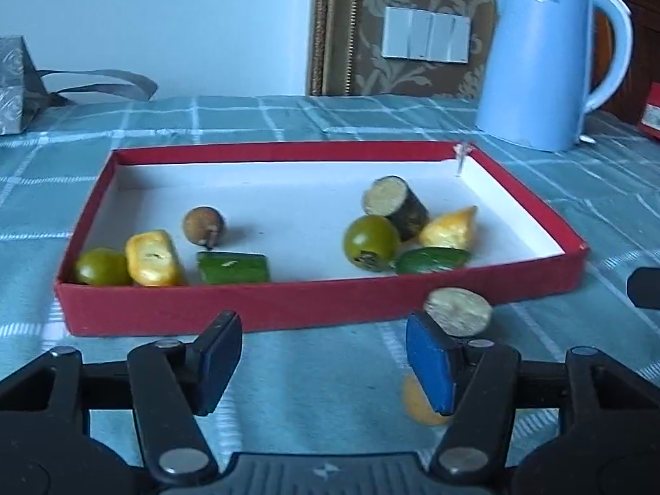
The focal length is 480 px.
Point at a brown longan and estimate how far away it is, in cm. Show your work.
Position in the image: (205, 225)
Edge pixels: (183, 216), (222, 235)
Span in the image = sqrt((222 - 183)^2 + (235 - 216)^2) = 43 px
Physical span: about 2.8 cm
Distance = focal length * physical span / span in the image = 480 * 2.8 / 43 = 31.3 cm
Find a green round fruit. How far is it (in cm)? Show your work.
Position in the image: (369, 242)
Edge pixels: (359, 268), (384, 216)
Span in the image = sqrt((384 - 359)^2 + (268 - 216)^2) = 58 px
Physical span: about 3.5 cm
Distance = focal length * physical span / span in the image = 480 * 3.5 / 58 = 29.0 cm
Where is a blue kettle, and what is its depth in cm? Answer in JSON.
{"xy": [548, 62], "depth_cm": 54.5}
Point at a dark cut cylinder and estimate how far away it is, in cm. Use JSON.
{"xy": [395, 206], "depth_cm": 30.2}
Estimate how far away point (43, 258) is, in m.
0.275
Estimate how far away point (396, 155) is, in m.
0.420
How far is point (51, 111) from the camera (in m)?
0.557
